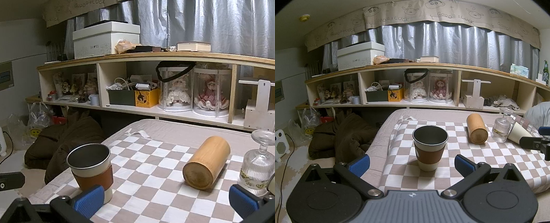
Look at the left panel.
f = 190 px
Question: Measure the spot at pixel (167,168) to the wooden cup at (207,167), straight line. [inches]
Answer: 5.0 inches

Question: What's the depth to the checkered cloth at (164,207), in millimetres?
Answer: 321 millimetres

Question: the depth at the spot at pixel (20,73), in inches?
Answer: 78.6 inches

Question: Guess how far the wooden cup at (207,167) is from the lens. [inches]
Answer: 12.9 inches

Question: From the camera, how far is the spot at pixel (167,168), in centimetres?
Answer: 43.6 centimetres

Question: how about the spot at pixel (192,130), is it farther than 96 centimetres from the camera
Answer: Nope

